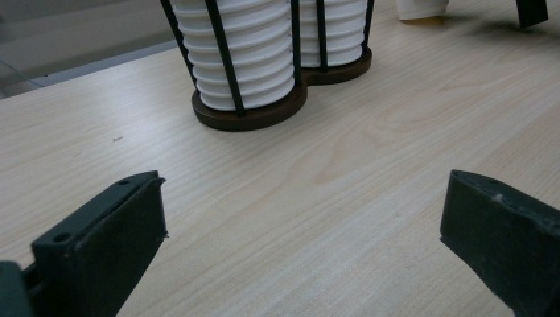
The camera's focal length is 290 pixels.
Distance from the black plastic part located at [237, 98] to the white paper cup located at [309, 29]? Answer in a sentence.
The actual distance between the white paper cup located at [309, 29] and the black plastic part located at [237, 98] is close to 99 millimetres.
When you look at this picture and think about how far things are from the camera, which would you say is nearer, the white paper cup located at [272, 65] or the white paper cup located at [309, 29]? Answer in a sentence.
Between the white paper cup located at [272, 65] and the white paper cup located at [309, 29], the lens is nearest to the white paper cup located at [272, 65].
